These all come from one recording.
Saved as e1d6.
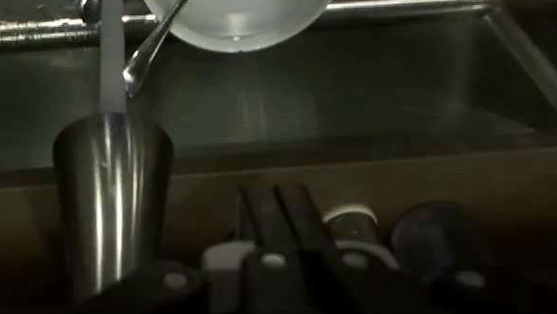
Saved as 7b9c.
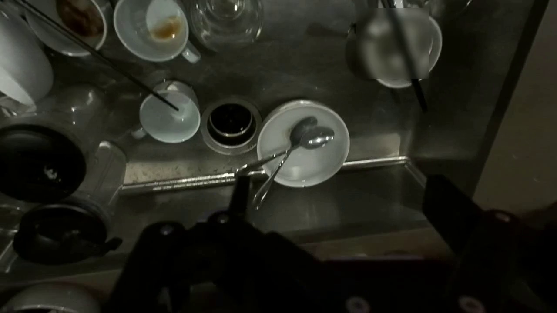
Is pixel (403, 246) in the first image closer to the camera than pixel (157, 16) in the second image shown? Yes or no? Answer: No
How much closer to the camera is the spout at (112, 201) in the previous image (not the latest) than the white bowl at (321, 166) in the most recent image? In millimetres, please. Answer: 352 mm
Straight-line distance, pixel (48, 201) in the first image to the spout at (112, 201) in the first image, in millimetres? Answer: Roughly 249 mm
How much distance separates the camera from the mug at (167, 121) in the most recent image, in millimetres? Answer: Roughly 554 mm
